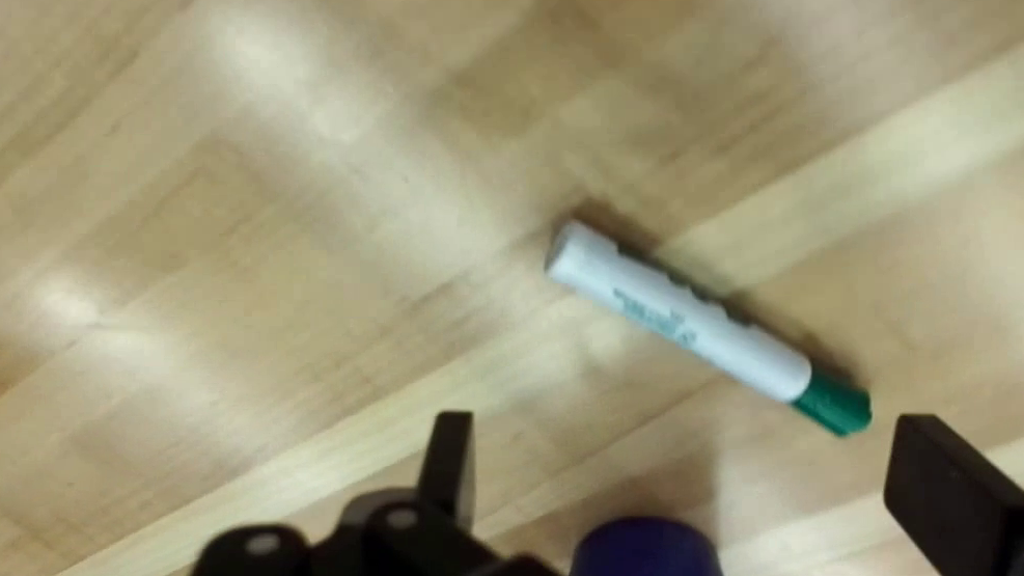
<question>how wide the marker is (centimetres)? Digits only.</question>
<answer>1.7</answer>
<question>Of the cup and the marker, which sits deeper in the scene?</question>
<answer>cup</answer>
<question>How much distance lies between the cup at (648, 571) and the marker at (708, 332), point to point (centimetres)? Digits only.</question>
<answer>9.6</answer>
